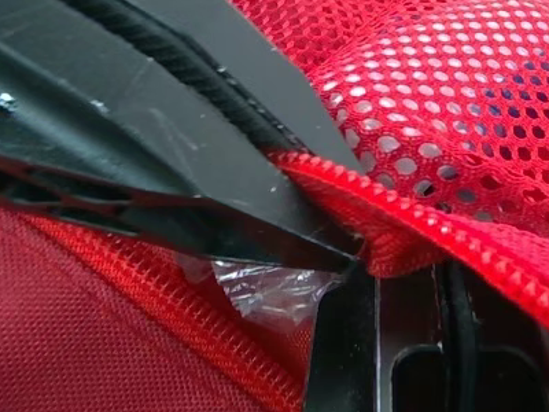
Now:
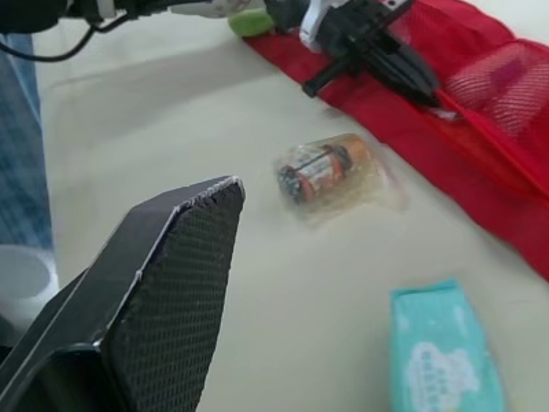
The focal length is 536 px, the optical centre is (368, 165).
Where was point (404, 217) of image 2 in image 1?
out of view
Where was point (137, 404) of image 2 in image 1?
on the gripper
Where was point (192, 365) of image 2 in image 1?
on the gripper
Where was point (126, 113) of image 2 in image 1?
out of view
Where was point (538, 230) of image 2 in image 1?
out of view
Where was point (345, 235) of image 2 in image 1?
out of view
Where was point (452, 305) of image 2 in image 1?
out of view
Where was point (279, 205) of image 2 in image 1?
out of view
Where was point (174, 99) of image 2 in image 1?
out of view
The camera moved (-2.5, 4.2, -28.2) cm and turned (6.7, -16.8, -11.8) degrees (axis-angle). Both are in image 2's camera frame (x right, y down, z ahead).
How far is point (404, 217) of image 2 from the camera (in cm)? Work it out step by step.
In image 1: out of view, so can't triangulate
Depth by eye ≈ 35.2 cm
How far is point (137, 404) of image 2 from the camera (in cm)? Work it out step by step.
In image 1: it moves with the camera, so can't triangulate
Depth by eye ≈ 6.2 cm
